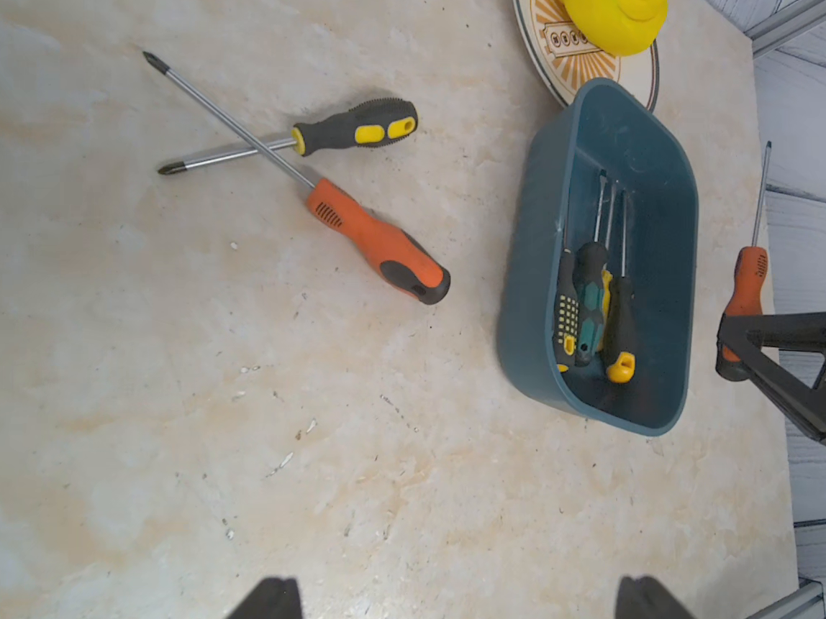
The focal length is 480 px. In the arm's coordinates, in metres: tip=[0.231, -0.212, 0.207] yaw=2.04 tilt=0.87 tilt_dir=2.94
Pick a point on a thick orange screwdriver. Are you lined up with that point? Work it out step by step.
Thick orange screwdriver: at (752, 262)
Going straight down, the gripper lands at: (219, 473)
Gap right in the image ≈ 0.275 m
Gap up in the image ≈ 0.115 m
Image right, in the arm's axes = (cos(yaw), sin(yaw)) = (cos(2.04), sin(2.04)) = (-0.452, 0.892)
Image up, in the arm's axes = (-sin(yaw), cos(yaw)) = (-0.892, -0.452)
Move = gap right · image right + gap up · image up = 0.275 · (-0.452, 0.892) + 0.115 · (-0.892, -0.452) = (-0.227, 0.193) m
Target = tip + move = (0.231, -0.212) + (-0.227, 0.193) = (0.004, -0.019) m
Distance to move = √((-0.227)² + 0.193²) = 0.298 m
Lined up (within 0.02 m)? 0.298 ≥ 0.02, so no
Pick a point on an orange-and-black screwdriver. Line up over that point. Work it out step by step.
Orange-and-black screwdriver: at (392, 250)
Going straight down, the gripper lands at: (219, 473)
Gap right in the image ≈ 0.082 m
Gap up in the image ≈ 0.118 m
Image right, in the arm's axes = (cos(yaw), sin(yaw)) = (cos(2.04), sin(2.04)) = (-0.452, 0.892)
Image up, in the arm's axes = (-sin(yaw), cos(yaw)) = (-0.892, -0.452)
Move = gap right · image right + gap up · image up = 0.082 · (-0.452, 0.892) + 0.118 · (-0.892, -0.452) = (-0.142, 0.020) m
Target = tip + move = (0.231, -0.212) + (-0.142, 0.020) = (0.089, -0.192) m
Distance to move = √((-0.142)² + 0.020²) = 0.143 m
Lined up before the move (within 0.02 m)? 0.143 ≥ 0.02, so no
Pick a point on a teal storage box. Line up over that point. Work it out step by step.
Teal storage box: at (608, 136)
Going straight down, the gripper lands at: (219, 473)
Gap right in the image ≈ 0.289 m
Gap up in the image ≈ 0.247 m
Image right, in the arm's axes = (cos(yaw), sin(yaw)) = (cos(2.04), sin(2.04)) = (-0.452, 0.892)
Image up, in the arm's axes = (-sin(yaw), cos(yaw)) = (-0.892, -0.452)
Move = gap right · image right + gap up · image up = 0.289 · (-0.452, 0.892) + 0.247 · (-0.892, -0.452) = (-0.351, 0.146) m
Target = tip + move = (0.231, -0.212) + (-0.351, 0.146) = (-0.120, -0.066) m
Distance to move = √((-0.351)² + 0.146²) = 0.380 m
Lined up before the move (within 0.02 m)? 0.380 ≥ 0.02, so no
